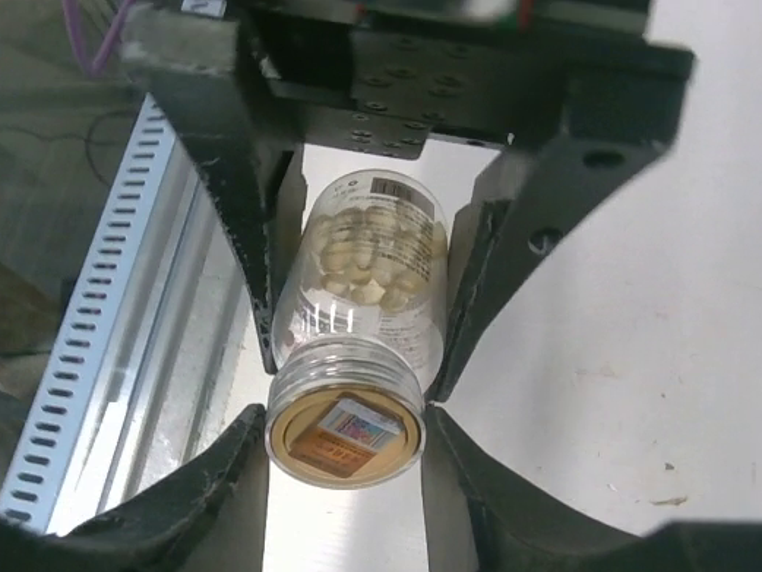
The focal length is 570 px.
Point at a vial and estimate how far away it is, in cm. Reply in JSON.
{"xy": [360, 313], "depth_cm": 15.0}
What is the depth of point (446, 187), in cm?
34.3
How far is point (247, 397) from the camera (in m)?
0.320
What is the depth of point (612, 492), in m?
0.272
